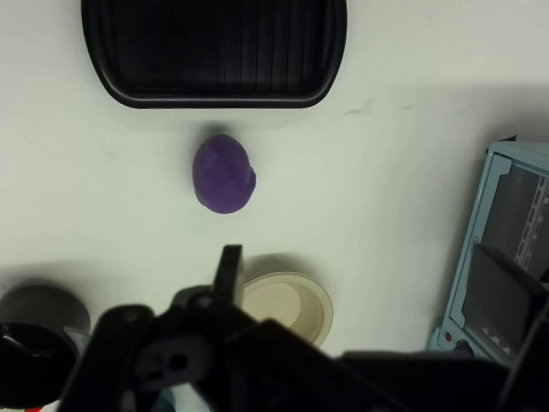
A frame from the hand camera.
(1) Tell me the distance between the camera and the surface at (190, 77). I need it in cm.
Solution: ~43.7cm
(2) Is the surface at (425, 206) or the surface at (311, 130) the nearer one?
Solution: The surface at (311, 130)
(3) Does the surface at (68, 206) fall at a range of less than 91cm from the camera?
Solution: Yes
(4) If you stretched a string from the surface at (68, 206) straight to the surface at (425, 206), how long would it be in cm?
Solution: ~45.4cm
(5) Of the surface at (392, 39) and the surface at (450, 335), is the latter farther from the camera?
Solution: Yes
